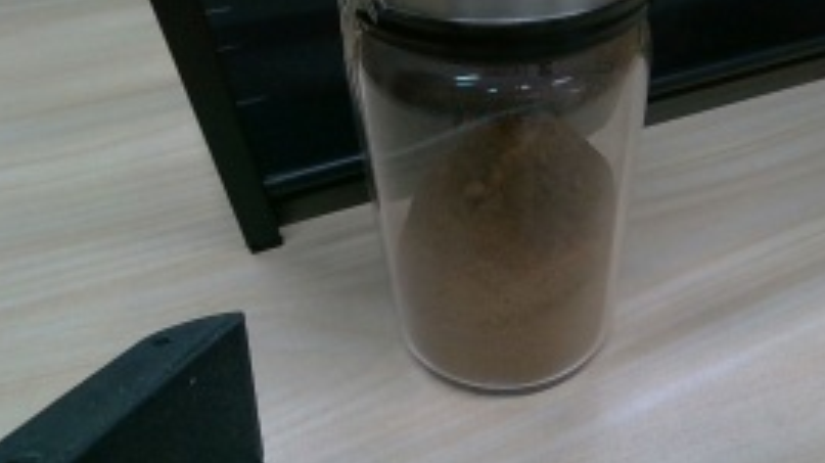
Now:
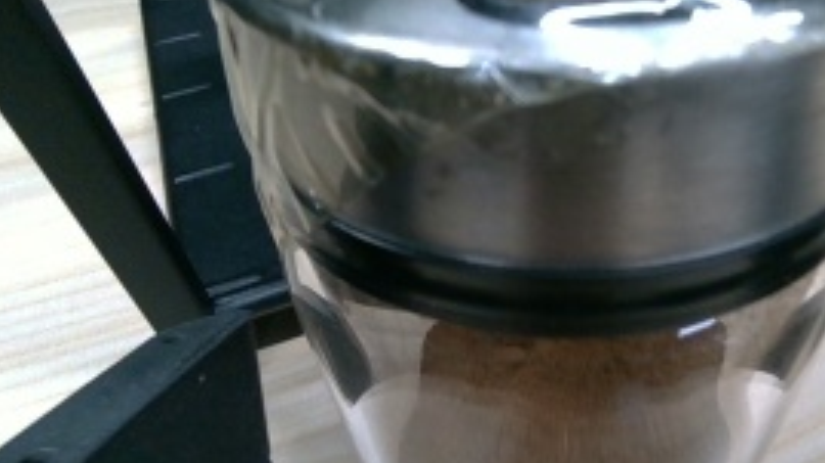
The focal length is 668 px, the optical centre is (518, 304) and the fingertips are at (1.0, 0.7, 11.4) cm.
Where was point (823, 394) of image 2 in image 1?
[698, 248]
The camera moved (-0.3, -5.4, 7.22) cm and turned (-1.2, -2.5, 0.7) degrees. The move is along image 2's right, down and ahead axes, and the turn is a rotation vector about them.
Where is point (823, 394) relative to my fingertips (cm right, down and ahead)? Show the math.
Same point in image 1: (698, 248)
Lens distortion: small
Corrected for the turn = (698, 248) rotated by (1.2, 2.5, -0.7) degrees = (729, 231)
Parallax in y = 231 − 394 = -163 px
Pixels from centre = 231 − 304 = -73 px
Depth = (focal length × move down − pixels from centre × move ahead) / parallax = (668 × (-5.4) − (-73) × 7.22) / (-163) = (-3607.2 − (-527.06)) / (-163) = -3080.14 / (-163) = 18.9 cm
Right of the camera = (x − centre x) × depth / focal length = (823 − 518) × 18.9 / 668 = 8.6 cm
Down from the camera = (y − centre y) × depth / focal length = (394 − 304) × 18.9 / 668 = 2.5 cm
Offset = (right, down, depth) − fingertips = (8.6, 2.5, 18.9) − (1.0, 0.7, 11.4) = (7.6, 1.8, 7.5) cm
Between the fingers? no
